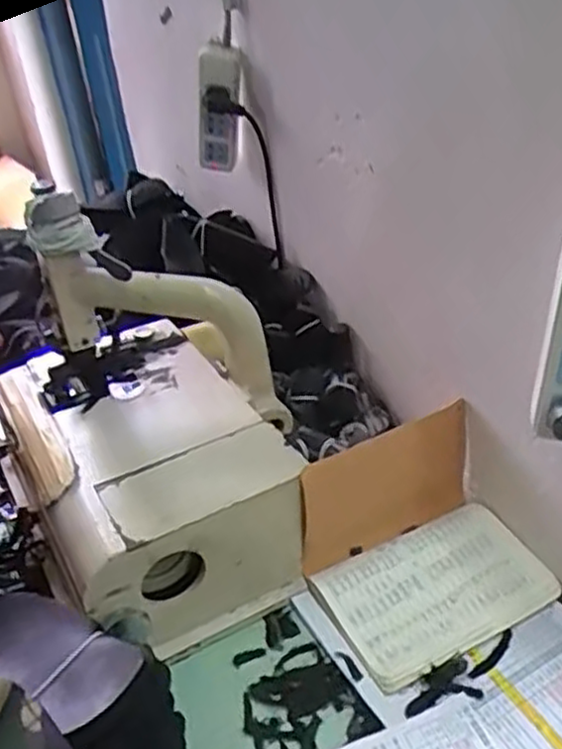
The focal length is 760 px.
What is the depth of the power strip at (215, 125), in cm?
97.2
